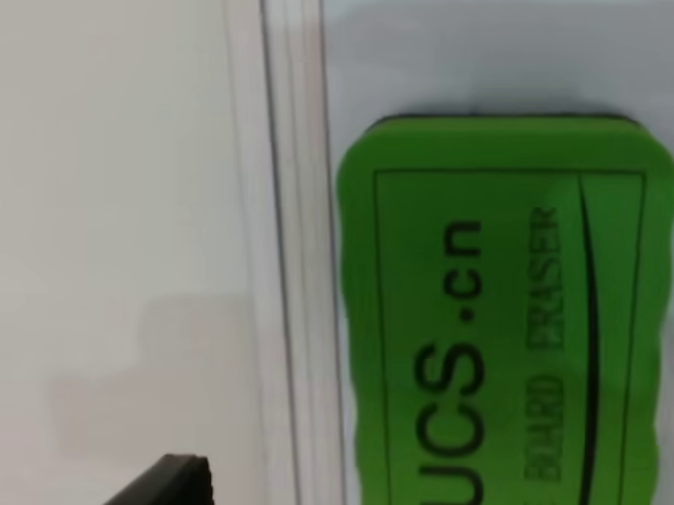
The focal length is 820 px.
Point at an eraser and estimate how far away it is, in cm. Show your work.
Position in the image: (509, 352)
Edges: (349, 355), (659, 355)
Apparent span = 659 - 349 = 310 px
Real span ≈ 6.0 cm
Depth = focal length × real span / apparent span = 820 × 6.0 / 310 = 15.9 cm
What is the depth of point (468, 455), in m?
0.17
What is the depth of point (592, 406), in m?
0.16
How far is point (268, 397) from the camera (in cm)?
19.7
